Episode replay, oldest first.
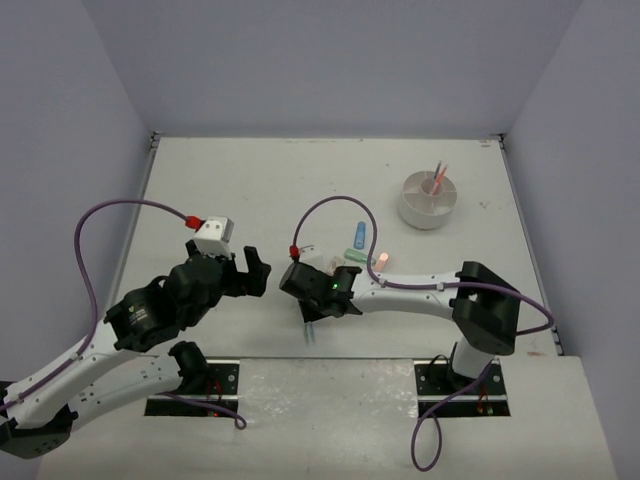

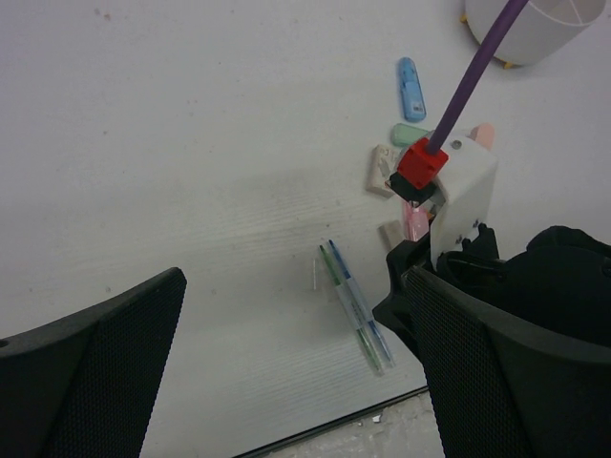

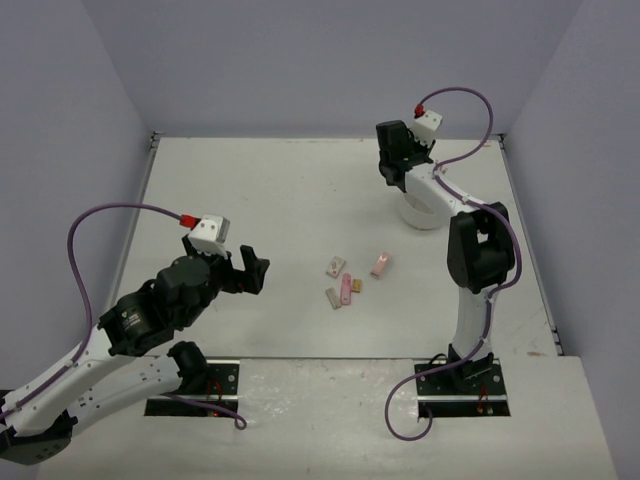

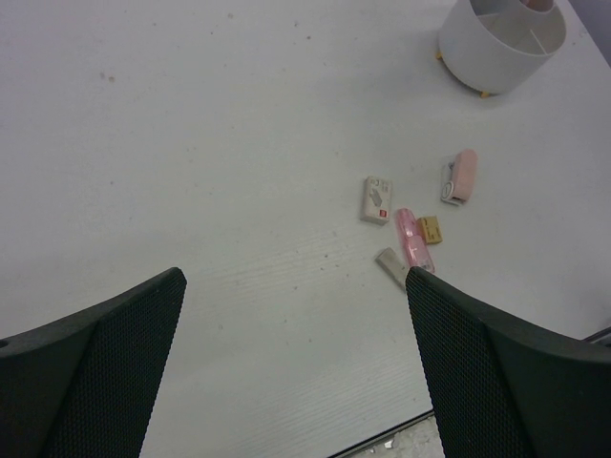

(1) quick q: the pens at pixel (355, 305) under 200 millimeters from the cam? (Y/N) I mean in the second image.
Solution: N
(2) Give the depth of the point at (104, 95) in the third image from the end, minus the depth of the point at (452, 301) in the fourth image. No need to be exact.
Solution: 263 millimeters
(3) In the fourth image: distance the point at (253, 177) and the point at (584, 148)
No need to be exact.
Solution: 510 millimeters
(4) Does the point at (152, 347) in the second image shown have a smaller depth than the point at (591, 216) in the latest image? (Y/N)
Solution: Y
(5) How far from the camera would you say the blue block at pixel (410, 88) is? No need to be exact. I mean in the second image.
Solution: 450 millimeters
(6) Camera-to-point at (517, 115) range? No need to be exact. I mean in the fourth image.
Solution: 555 millimeters
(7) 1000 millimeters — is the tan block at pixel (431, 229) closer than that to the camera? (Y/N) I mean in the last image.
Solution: Y
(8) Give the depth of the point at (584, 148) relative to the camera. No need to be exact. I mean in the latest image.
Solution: 565 millimeters
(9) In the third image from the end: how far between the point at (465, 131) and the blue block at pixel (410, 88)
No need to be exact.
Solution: 91 millimeters
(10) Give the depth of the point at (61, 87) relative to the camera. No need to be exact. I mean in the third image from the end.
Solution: 361 millimeters
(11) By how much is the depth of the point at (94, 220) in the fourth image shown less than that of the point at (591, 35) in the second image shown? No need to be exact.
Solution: 201 millimeters
